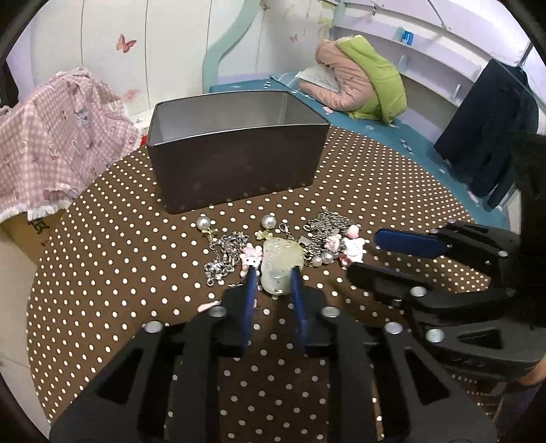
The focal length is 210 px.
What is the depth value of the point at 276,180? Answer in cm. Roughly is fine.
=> 18 cm
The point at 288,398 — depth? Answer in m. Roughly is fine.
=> 0.09 m
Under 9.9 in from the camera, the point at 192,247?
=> yes
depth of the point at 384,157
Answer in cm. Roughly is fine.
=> 27 cm
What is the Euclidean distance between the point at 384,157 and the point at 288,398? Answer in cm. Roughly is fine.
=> 31 cm
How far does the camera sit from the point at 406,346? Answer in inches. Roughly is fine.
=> 2 in
